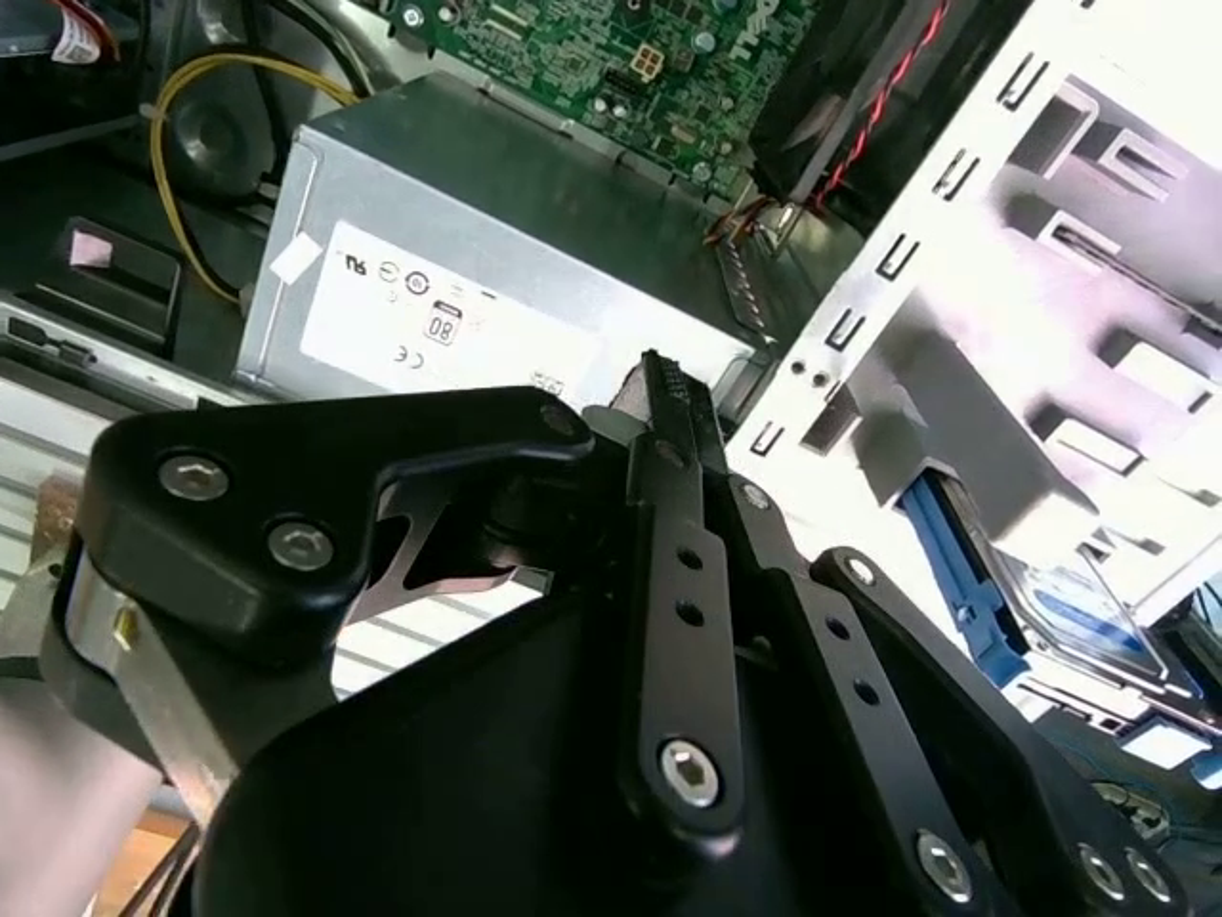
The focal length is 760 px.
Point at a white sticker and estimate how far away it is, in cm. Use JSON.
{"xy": [401, 323], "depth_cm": 21.5}
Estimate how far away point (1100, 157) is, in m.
0.30
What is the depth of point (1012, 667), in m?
0.27
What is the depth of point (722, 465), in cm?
13.6
